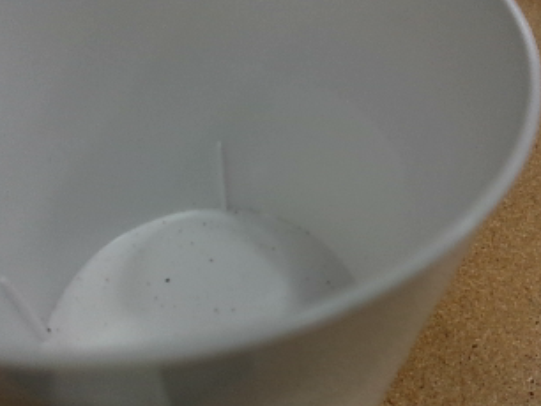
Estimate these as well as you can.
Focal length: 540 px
Prompt: What depth does the camera see the point at (499, 341) at in cm? No need to be exact. Just the number.
Response: 25

Prompt: Is the point at (480, 371) at less than 54 cm from the camera? Return a boolean.
Response: True

Prompt: What's the depth to the point at (465, 327) in cm? No need to be exact. Just the number.
Response: 25

Prompt: So how far is the point at (499, 341) from the point at (480, 371) in cm? No need to be exact. Just the number.
Response: 2

Prompt: Where along the depth axis is the point at (467, 401), counting from the camera in cm? No need to be exact. Just the number.
Response: 23

Prompt: Estimate the distance from the camera to the point at (524, 362). Measure in cm. No need to be exact. Just the number.
Response: 24

